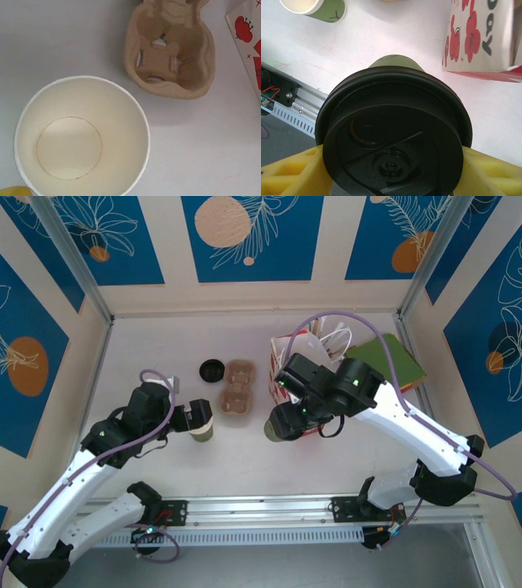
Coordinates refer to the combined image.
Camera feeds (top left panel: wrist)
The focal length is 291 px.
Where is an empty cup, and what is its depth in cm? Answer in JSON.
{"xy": [81, 140], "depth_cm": 28.4}
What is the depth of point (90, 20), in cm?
32.4
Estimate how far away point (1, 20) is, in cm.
28.4
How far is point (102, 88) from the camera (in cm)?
21.1
